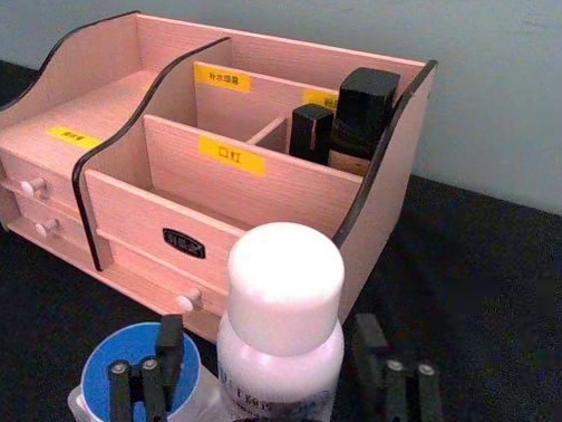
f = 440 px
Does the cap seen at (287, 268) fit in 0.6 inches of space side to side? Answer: no
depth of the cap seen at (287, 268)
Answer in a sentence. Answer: It's about 4.9 inches away.
